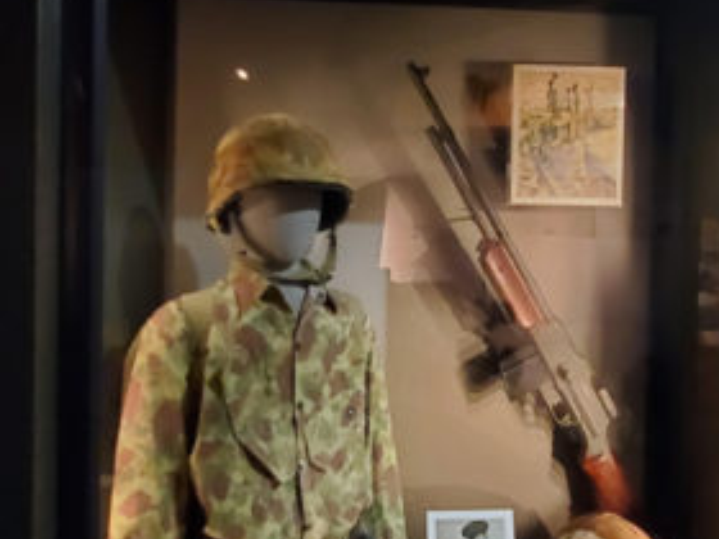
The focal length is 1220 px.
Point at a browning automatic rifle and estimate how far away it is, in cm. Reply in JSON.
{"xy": [537, 327], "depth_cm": 248.2}
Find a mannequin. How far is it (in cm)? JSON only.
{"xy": [250, 473], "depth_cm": 217.8}
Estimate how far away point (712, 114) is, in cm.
242.8
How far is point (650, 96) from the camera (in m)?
2.459
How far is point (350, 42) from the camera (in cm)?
236.3
